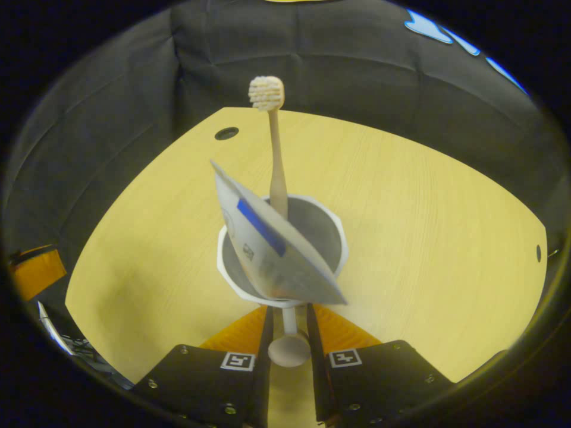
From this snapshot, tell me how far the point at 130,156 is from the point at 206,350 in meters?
0.81

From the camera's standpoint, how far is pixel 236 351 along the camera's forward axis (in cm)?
6.9

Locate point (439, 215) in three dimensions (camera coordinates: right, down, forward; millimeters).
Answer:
(214, -5, 210)

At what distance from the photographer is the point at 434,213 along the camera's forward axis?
21.4cm

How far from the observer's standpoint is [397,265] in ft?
0.59

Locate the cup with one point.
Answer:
[319, 232]

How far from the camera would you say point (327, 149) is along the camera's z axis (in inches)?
11.81

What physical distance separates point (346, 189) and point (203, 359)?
250mm

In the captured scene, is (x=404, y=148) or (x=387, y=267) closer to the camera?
(x=387, y=267)

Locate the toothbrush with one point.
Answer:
[272,148]

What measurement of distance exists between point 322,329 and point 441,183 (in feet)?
1.03

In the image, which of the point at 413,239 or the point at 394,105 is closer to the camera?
the point at 413,239

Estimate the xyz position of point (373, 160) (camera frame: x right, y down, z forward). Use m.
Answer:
(0.139, -0.099, 0.282)

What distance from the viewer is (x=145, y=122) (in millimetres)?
605

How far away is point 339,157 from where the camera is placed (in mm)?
288

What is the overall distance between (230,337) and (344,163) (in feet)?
0.93

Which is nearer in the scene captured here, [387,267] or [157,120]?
[387,267]

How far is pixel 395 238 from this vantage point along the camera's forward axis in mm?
203

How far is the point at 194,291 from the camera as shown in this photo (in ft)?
0.57
